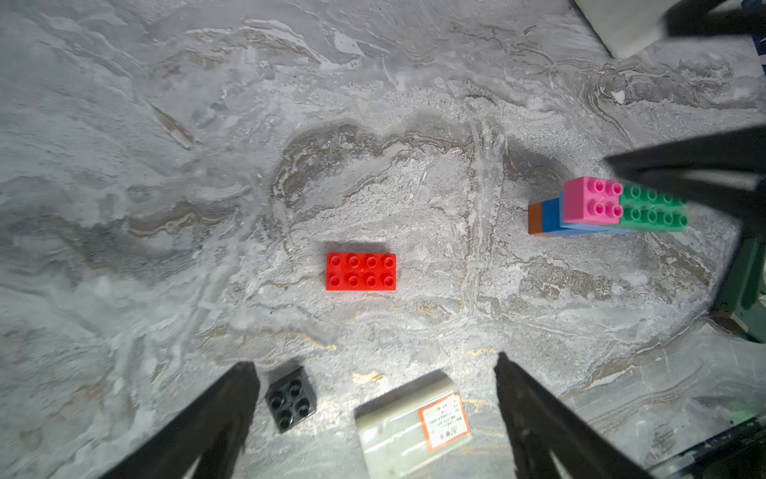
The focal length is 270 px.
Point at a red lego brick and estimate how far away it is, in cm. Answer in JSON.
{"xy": [357, 272], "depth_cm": 23.8}
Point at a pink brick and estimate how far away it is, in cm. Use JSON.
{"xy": [591, 195], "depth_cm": 20.3}
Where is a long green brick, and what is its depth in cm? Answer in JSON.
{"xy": [652, 210], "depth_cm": 20.9}
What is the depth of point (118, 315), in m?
0.22
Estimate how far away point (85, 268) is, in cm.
21.7
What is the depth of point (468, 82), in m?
0.31
